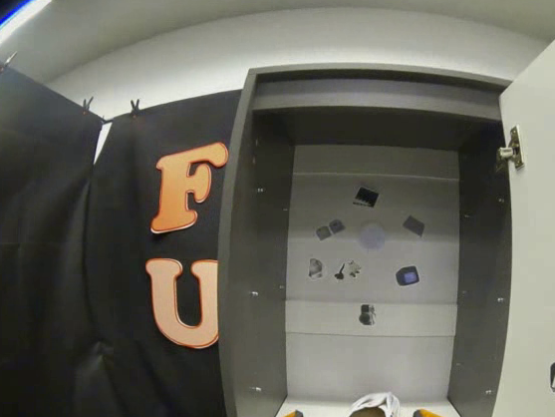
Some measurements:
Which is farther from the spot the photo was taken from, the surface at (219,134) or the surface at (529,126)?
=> The surface at (219,134)
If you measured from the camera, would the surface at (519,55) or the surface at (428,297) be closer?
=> The surface at (428,297)
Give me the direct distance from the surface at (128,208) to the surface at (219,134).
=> Around 43cm
